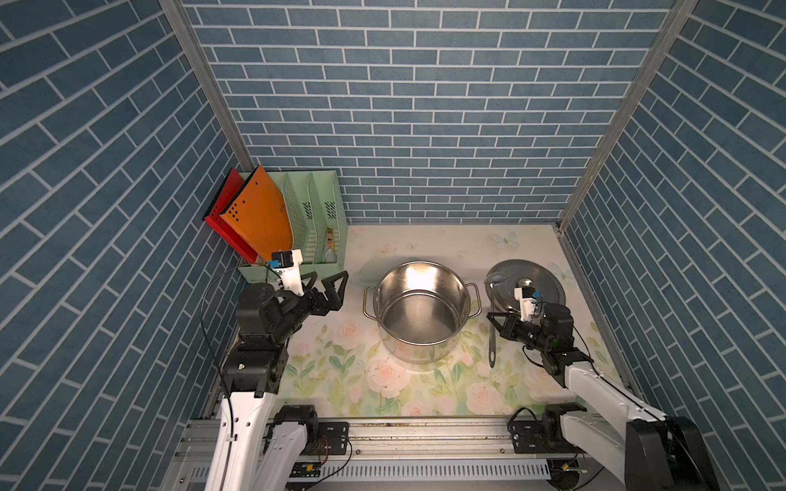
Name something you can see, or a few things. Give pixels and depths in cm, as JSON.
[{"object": "red folder", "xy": [234, 181], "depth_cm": 91.7}]
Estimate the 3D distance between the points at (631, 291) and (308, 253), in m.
1.07
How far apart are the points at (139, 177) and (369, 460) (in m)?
0.81
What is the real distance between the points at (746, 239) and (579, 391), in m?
0.44
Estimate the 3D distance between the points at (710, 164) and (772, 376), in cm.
43.6
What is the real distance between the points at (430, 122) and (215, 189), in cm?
67.3
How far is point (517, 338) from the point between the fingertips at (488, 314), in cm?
11.1
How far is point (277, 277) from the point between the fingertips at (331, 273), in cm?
13.7
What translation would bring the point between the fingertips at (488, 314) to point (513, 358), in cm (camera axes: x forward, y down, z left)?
2.9, 13.5, -8.2
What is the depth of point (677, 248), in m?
0.74
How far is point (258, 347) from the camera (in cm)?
50.5
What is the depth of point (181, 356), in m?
0.74
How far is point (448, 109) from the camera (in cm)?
90.6
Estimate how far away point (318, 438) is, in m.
0.73
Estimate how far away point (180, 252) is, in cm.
74.6
